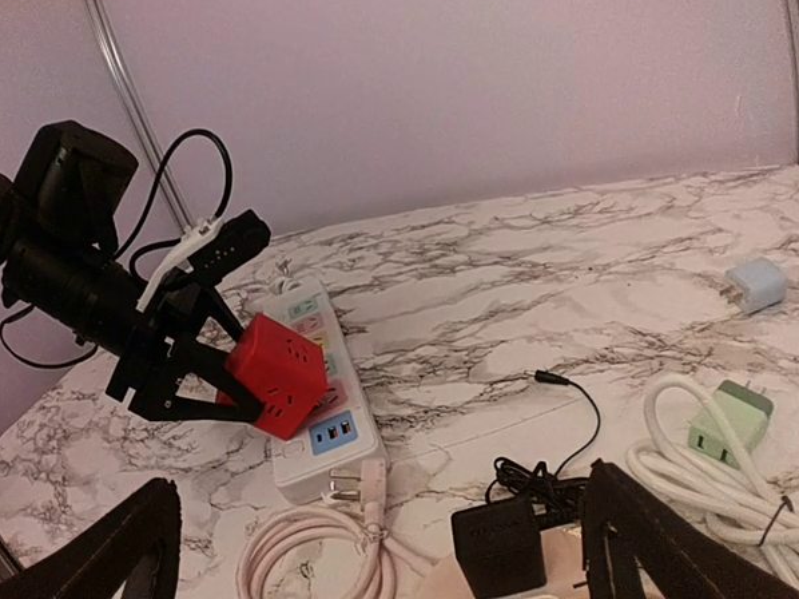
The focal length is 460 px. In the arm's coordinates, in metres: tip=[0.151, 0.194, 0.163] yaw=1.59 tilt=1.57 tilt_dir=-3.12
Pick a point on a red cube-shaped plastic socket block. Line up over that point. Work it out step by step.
Red cube-shaped plastic socket block: pixel (279, 365)
Going straight down, the gripper lands: below the picture
Gap right in the picture ≈ -0.091 m
Gap up in the picture ≈ 0.183 m
Picture right, in the arm's axes = (cos(yaw), sin(yaw)) = (cos(1.59), sin(1.59)) = (-0.019, 1.000)
Picture up, in the arm's axes = (-sin(yaw), cos(yaw)) = (-1.000, -0.019)
Move = gap right × picture right + gap up × picture up = -0.091 × (-0.019, 1.000) + 0.183 × (-1.000, -0.019) = (-0.181, -0.094) m
Goal = tip + move = (0.151, 0.194) + (-0.181, -0.094) = (-0.030, 0.100) m
Length of the move = √((-0.181)² + (-0.094)²) = 0.204 m
Lined up before moving (within 0.02 m)? 0.204 ≥ 0.02, so no
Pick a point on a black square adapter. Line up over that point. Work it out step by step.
Black square adapter: pixel (496, 535)
Going straight down, the gripper lands: below the picture
Gap right in the picture ≈ 0.022 m
Gap up in the picture ≈ 0.036 m
Picture right, in the arm's axes = (cos(yaw), sin(yaw)) = (cos(1.59), sin(1.59)) = (-0.019, 1.000)
Picture up, in the arm's axes = (-sin(yaw), cos(yaw)) = (-1.000, -0.019)
Move = gap right × picture right + gap up × picture up = 0.022 × (-0.019, 1.000) + 0.036 × (-1.000, -0.019) = (-0.036, 0.021) m
Goal = tip + move = (0.151, 0.194) + (-0.036, 0.021) = (0.115, 0.215) m
Length of the move = √((-0.036)² + 0.021²) = 0.042 m
Lined up before moving (within 0.02 m)? 0.042 ≥ 0.02, so no
